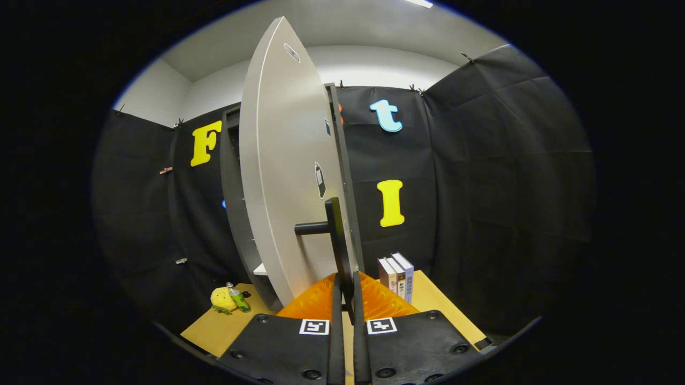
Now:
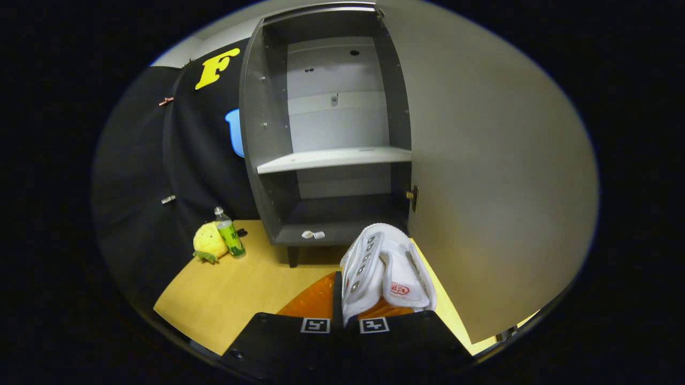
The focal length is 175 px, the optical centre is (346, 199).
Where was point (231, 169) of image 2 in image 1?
[231, 245]
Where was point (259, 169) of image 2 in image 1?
[253, 268]
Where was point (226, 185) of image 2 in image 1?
[230, 257]
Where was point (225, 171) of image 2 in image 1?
[227, 246]
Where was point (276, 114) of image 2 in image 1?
hidden
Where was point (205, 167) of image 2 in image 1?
[211, 241]
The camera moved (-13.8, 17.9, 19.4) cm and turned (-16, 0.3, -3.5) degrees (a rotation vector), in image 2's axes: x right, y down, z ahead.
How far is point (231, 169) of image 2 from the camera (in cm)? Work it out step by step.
Same point in image 1: (231, 245)
Lens distortion: too large to triangulate
Estimated depth ≈ 64.4 cm
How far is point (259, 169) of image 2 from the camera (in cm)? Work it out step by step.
Same point in image 1: (253, 268)
Lens distortion: too large to triangulate
Estimated depth ≈ 34.4 cm
